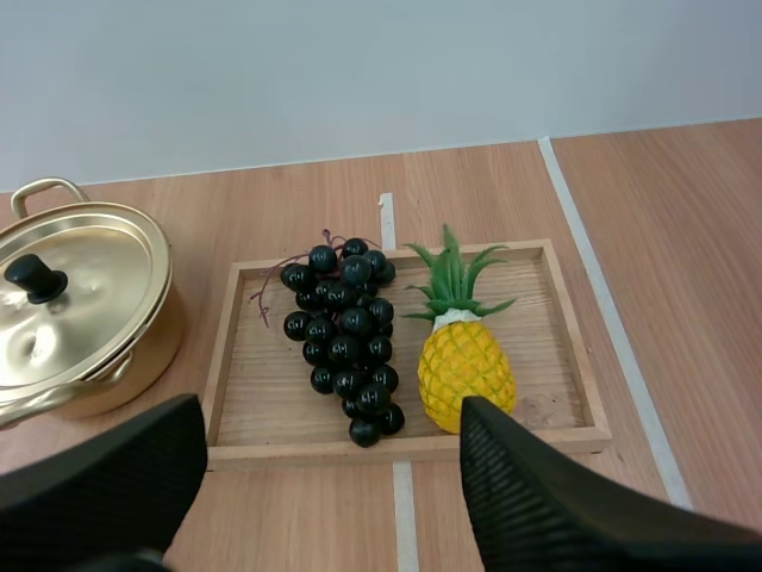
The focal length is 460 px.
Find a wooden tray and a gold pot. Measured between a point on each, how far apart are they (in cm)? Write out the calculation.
Wooden tray: pixel (268, 420), depth ~ 32.0 cm
Gold pot: pixel (91, 312), depth ~ 30.6 cm
Gap in the image plane ~ 13.8 cm
Depth gap = 32.0 - 30.6 = 1.4 cm
Distance = sqrt(gap in the image plane**2 + depth gap**2) = sqrt(13.8**2 + 1.4**2) = 13.9 cm
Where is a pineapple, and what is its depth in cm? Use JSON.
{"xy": [464, 362], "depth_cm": 26.8}
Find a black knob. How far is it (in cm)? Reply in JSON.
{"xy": [43, 283], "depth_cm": 30.4}
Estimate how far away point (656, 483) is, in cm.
28.1
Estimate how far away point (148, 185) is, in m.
0.490
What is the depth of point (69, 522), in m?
0.069
